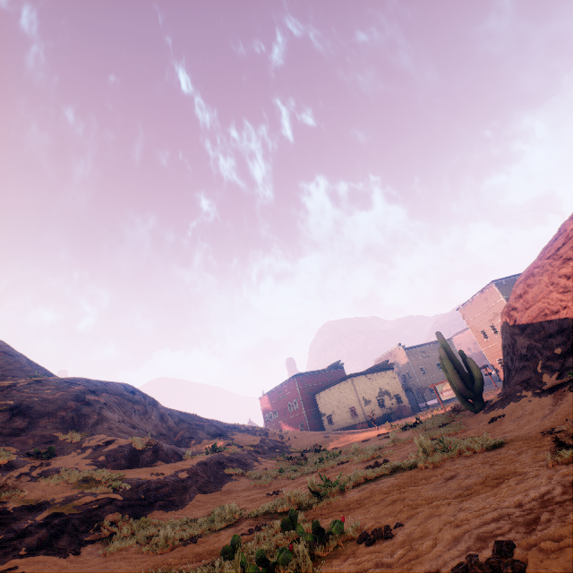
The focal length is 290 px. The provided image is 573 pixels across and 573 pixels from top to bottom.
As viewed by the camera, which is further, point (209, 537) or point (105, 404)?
point (105, 404)

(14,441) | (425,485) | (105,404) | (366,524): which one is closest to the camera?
(366,524)

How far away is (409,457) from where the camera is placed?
8062 millimetres

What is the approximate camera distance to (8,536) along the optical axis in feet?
21.1

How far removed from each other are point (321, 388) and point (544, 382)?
46.5 metres

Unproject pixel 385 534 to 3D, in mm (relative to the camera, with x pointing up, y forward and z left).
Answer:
(-3046, 3525, -1217)

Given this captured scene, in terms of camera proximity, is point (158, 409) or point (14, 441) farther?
point (158, 409)

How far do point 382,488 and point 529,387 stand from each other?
25.5ft

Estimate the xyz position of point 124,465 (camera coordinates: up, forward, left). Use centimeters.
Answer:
(-778, 1248, 708)

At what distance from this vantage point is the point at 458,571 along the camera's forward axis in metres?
2.05

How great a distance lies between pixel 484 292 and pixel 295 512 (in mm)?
39853

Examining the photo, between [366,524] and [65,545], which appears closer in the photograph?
[366,524]

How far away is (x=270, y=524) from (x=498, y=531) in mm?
4315

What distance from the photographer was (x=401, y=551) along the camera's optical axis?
2.88 metres

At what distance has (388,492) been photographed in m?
5.44

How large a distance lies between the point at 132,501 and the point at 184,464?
429 centimetres

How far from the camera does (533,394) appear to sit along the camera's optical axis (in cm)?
940

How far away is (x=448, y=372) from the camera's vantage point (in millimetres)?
13922

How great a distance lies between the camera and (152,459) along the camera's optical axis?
13.8 meters

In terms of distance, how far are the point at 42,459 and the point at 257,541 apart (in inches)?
486

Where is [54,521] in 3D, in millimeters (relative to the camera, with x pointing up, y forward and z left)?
(-5957, 7262, 5889)

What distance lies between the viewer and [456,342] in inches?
2928

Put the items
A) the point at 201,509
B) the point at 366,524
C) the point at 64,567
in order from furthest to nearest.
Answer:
the point at 201,509
the point at 64,567
the point at 366,524
